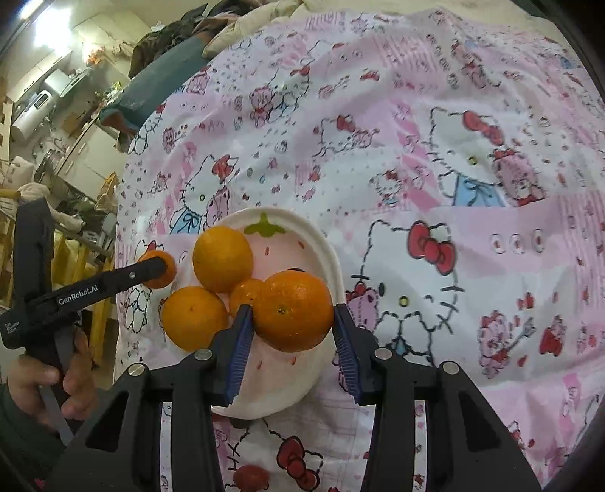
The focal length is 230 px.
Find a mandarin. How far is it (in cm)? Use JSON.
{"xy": [293, 311], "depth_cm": 10.3}
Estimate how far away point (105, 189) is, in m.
1.51
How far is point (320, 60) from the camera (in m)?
0.28
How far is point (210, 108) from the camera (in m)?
0.38
